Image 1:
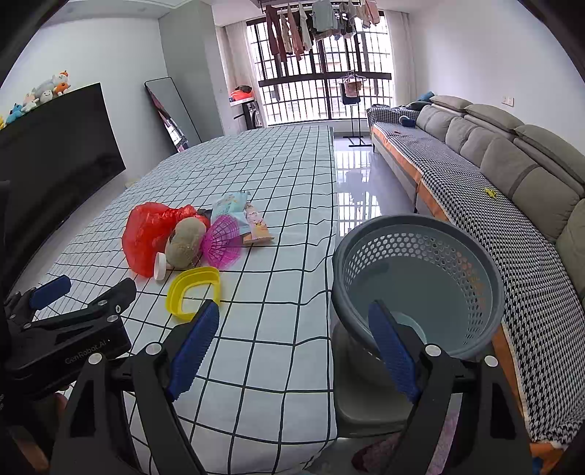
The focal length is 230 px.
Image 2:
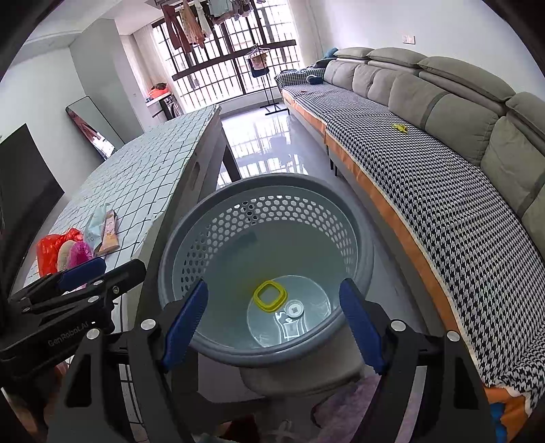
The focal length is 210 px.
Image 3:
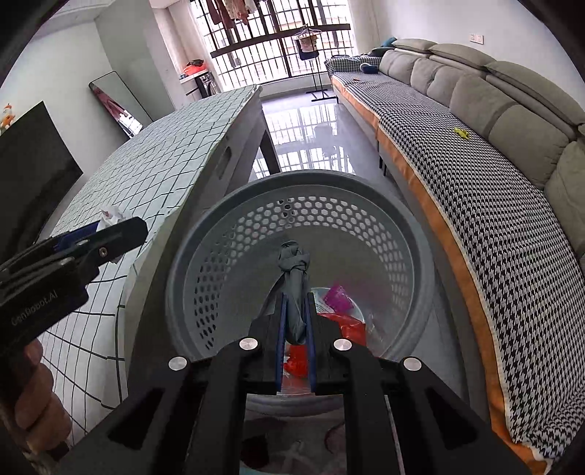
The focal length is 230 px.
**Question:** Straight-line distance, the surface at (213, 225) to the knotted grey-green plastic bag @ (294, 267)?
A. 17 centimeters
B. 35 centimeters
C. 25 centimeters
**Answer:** A. 17 centimeters

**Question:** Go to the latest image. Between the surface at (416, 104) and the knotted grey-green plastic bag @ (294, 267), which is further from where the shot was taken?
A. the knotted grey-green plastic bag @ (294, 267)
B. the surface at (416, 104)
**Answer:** B. the surface at (416, 104)

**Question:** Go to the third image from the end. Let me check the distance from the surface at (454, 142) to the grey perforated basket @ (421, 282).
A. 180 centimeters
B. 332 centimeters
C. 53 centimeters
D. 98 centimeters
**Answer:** A. 180 centimeters

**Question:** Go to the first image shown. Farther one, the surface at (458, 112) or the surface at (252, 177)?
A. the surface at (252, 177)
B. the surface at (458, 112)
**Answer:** B. the surface at (458, 112)

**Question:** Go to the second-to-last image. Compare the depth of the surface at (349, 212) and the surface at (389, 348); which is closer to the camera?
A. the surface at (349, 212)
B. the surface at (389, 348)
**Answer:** B. the surface at (389, 348)

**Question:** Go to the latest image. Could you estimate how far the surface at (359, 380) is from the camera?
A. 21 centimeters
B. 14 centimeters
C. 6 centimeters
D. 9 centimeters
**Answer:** C. 6 centimeters

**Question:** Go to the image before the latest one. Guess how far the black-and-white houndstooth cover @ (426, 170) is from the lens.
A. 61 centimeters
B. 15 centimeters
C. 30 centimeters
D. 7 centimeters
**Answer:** A. 61 centimeters

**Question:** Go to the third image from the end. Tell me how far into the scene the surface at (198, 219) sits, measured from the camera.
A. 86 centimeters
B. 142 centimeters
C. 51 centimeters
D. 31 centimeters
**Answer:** D. 31 centimeters

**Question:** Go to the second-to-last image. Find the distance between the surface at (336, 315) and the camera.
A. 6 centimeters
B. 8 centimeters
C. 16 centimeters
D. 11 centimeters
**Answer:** C. 16 centimeters

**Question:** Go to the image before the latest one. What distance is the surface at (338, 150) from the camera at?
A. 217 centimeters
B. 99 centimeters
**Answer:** B. 99 centimeters

